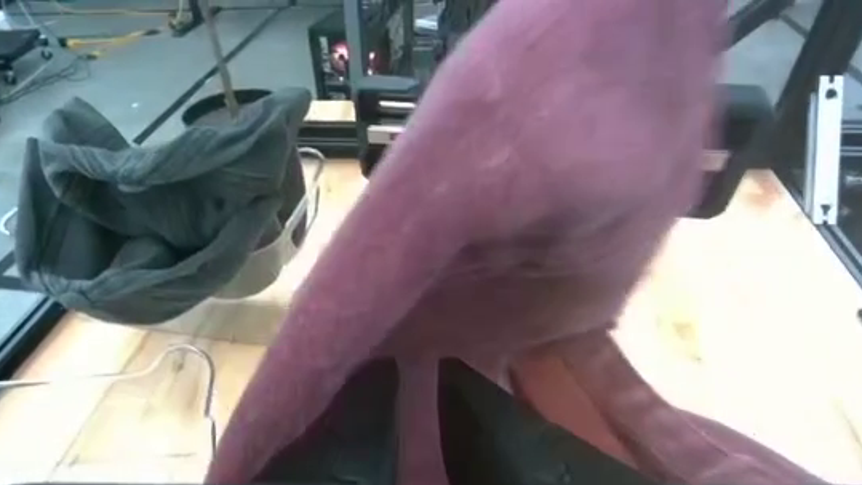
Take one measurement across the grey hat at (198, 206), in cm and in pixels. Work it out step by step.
Real size ≈ 19.2 cm
Edges: (18, 215), (301, 202)
Apparent size = √((301 − 18)² + (215 − 202)²) = 283 px
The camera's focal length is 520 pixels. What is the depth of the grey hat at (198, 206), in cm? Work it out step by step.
Distance = focal length × real size ÷ apparent size = 520 × 19.2 ÷ 283 = 35.3 cm
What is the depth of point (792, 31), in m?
0.522
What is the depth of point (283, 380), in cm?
8.0
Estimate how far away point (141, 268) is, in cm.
33.5
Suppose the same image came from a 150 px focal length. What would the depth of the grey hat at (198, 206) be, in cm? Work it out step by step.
Distance = focal length × real size ÷ apparent size = 150 × 19.2 ÷ 283 = 10.2 cm
